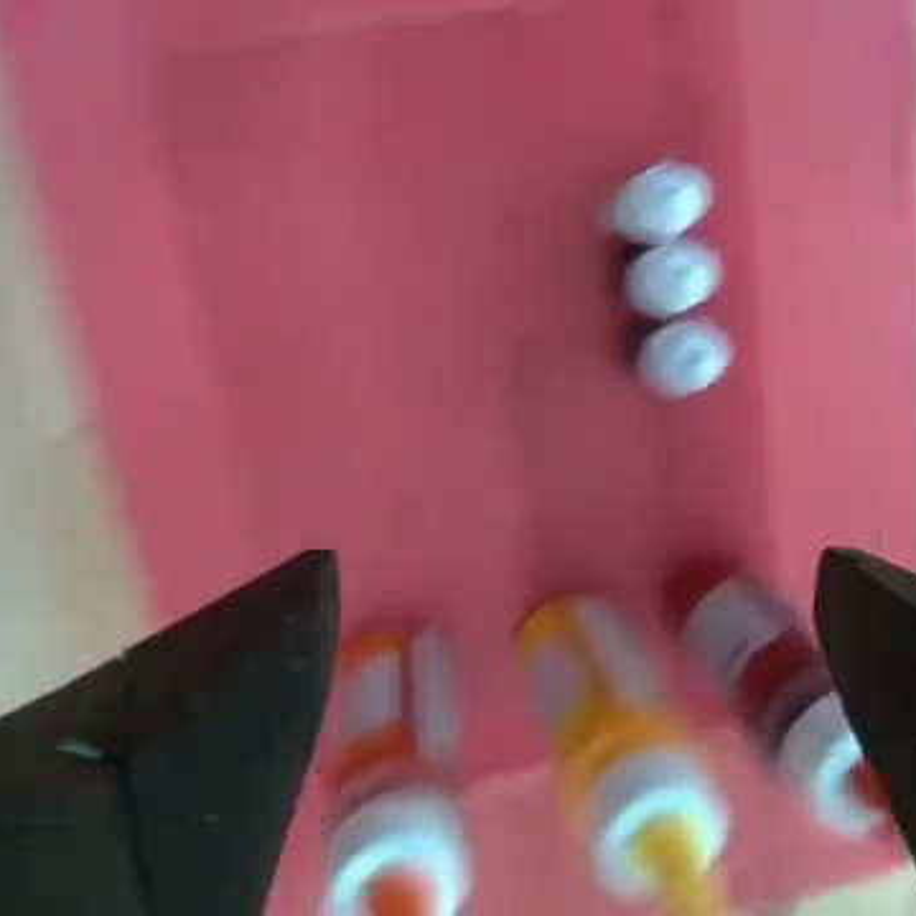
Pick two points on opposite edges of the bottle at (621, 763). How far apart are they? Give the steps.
Actual size ~ 3.0 cm
Edges: (565, 786), (685, 738)
Size in pixels = sqrt((685 - 565)**2 + (786 - 738)**2) = 129 px
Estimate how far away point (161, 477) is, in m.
0.235
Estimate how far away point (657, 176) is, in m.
0.200
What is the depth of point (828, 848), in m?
0.306
